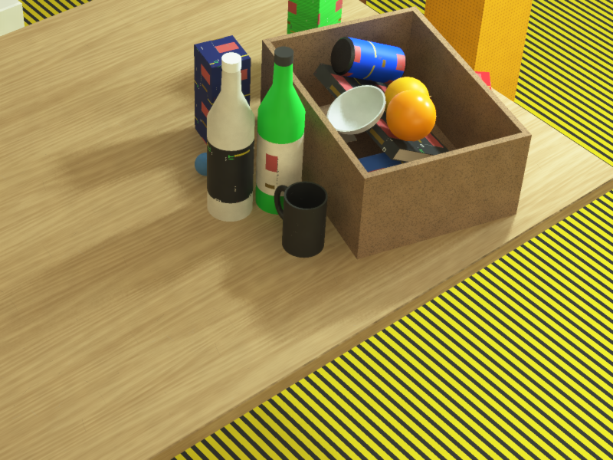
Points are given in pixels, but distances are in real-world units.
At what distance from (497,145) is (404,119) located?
0.510 ft

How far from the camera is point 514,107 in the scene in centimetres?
255.1

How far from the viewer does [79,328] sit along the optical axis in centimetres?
208.5

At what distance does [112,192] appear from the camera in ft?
7.615

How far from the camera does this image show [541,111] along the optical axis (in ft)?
13.368

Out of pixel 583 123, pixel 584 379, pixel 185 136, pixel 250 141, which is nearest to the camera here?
pixel 250 141

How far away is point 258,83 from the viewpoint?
256.9cm

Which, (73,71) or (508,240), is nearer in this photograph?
(508,240)

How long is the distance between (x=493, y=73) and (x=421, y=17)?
58.79 inches

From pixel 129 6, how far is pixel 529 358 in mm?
1308

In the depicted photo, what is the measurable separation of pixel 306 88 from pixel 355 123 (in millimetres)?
222

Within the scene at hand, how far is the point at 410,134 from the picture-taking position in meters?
2.234

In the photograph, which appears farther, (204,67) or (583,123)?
(583,123)

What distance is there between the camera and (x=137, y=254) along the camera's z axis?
2.213m

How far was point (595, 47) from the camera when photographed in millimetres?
4336

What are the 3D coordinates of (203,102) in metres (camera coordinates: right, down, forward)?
(-0.178, -0.220, 2.379)

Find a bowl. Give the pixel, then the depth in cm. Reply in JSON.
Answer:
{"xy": [357, 110], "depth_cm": 230.7}

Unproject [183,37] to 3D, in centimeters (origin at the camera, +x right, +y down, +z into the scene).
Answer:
(-23.8, -37.2, 267.0)

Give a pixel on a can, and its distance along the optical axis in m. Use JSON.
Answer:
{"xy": [368, 60], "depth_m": 2.358}
